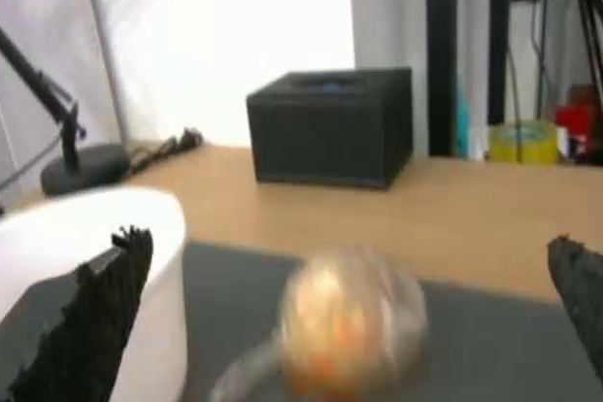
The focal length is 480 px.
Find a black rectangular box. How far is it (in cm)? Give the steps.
Pixel: (335, 128)
Endpoints: (250, 131), (411, 127)
Apparent span = sqrt((411 - 250)**2 + (131 - 127)**2) = 161 px
True span ~ 22.5 cm
Distance from the camera = focal length * true span / apparent span = 480 * 22.5 / 161 = 67.1 cm
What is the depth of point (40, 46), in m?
0.990
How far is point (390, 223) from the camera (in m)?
0.540
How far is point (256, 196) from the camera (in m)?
0.659
